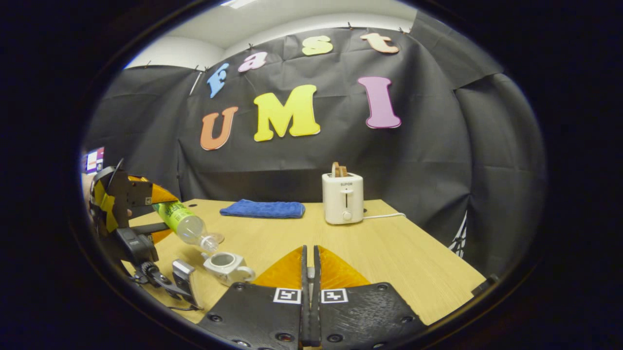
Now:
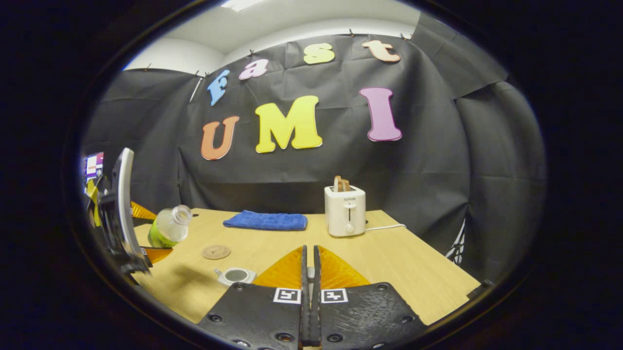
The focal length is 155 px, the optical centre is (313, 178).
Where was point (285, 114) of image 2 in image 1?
[283, 103]
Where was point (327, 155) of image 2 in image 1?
[325, 143]
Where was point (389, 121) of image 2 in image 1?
[387, 109]
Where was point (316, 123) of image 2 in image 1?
[314, 111]
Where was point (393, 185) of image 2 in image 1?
[393, 174]
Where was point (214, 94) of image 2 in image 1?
[214, 86]
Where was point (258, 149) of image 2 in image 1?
[256, 138]
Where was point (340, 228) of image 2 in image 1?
[337, 215]
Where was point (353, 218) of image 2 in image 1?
[350, 205]
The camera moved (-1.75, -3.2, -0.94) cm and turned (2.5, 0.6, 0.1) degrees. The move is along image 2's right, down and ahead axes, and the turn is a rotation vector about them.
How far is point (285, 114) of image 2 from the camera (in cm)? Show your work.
Same point in image 1: (283, 103)
Lens distortion: too large to triangulate
Estimated depth ≈ 73.6 cm
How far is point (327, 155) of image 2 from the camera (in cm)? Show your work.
Same point in image 1: (325, 143)
Lens distortion: too large to triangulate
Estimated depth ≈ 69.0 cm
